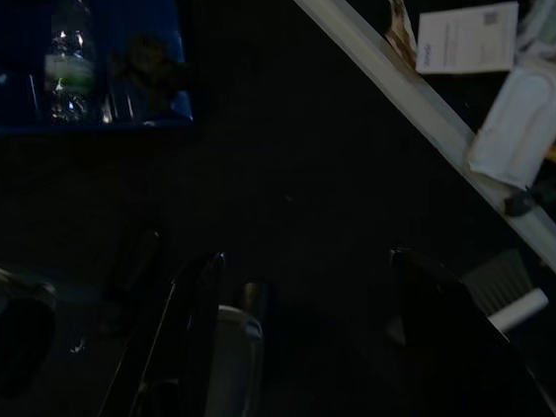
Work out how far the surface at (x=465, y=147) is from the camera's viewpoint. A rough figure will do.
The depth is 69 centimeters.

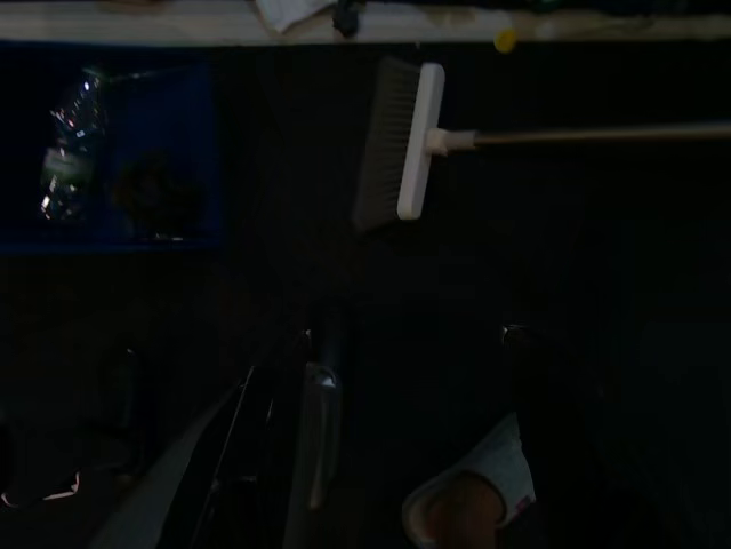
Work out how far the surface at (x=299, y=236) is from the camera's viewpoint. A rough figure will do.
The depth is 71 centimeters.

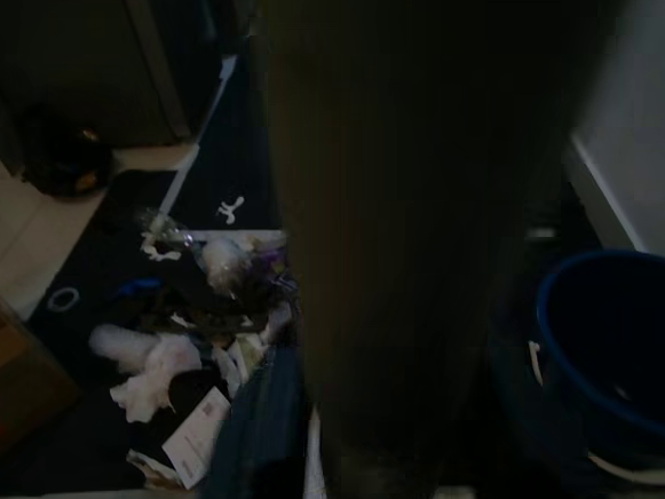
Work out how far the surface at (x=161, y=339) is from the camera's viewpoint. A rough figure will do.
The depth is 92 centimeters.

